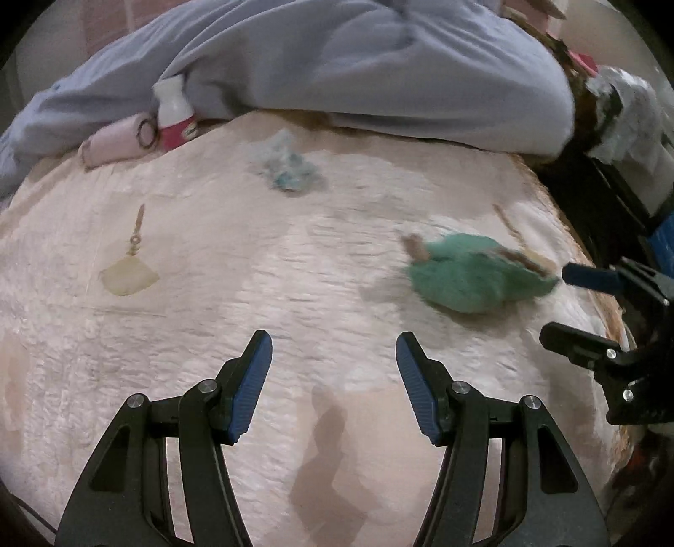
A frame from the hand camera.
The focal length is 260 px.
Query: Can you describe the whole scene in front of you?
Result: I'm looking over a bed with a pale pink, textured cover and a bunched-up blue-grey quilt across the far side. A few small things lie on the cover, including a white bottle, a pink cylinder, a crumpled pale-blue piece and a soft green object. My black gripper jaws are open in the foreground, and there is clutter beyond the bed on the right.
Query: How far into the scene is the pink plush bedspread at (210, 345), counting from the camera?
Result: Roughly 15.8 centimeters.
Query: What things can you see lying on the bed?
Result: A quilt, white bottle, pink cylinder, crumpled pale-blue piece and soft green object
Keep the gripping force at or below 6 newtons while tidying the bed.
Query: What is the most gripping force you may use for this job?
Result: 6 newtons
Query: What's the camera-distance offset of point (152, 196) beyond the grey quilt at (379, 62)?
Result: Roughly 4.0 centimeters.
